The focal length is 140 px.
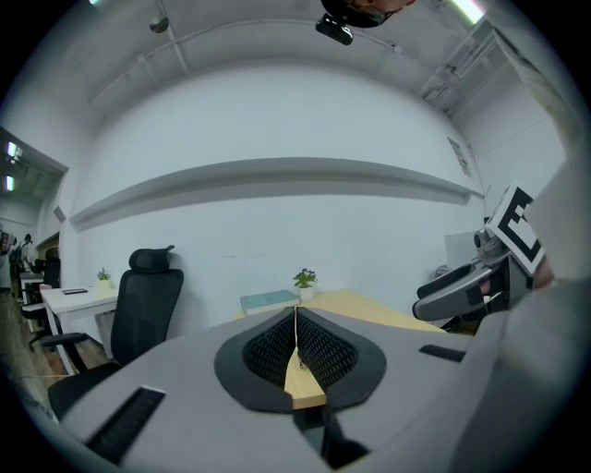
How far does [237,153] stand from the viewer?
2.209 feet

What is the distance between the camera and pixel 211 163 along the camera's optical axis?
0.654m

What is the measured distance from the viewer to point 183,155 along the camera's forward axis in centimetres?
64.6

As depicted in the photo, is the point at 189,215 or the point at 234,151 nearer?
the point at 234,151

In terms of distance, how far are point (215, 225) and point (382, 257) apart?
1098mm

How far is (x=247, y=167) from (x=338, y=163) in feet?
1.781

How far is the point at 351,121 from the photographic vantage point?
0.791 m

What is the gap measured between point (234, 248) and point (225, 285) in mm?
222

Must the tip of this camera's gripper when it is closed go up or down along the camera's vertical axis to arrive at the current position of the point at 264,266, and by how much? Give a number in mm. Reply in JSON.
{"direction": "down", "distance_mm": 114}

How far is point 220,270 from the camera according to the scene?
2.443 feet

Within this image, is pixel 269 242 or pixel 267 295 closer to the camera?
pixel 267 295

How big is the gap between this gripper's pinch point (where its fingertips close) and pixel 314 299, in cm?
61.2

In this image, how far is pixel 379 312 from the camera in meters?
0.427

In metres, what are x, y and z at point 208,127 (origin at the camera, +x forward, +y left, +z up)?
(0.684, 0.568, 0.714)

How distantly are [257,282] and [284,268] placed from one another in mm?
177

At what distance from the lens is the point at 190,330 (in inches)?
26.37

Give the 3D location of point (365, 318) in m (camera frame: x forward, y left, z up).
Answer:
(0.411, -0.240, -0.279)

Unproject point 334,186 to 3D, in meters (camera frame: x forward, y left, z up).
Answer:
(0.878, -0.262, 0.339)

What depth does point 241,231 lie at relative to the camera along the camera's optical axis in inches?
30.90

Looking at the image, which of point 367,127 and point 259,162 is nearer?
point 259,162

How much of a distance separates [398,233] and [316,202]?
65.9 cm

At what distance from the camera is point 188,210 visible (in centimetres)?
76.8

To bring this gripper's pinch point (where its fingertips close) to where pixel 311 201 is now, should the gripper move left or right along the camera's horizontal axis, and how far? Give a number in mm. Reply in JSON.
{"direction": "right", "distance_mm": 94}

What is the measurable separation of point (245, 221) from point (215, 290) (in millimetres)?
448

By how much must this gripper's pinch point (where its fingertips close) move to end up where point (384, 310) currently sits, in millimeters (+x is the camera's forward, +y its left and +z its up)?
(325, -326, -224)
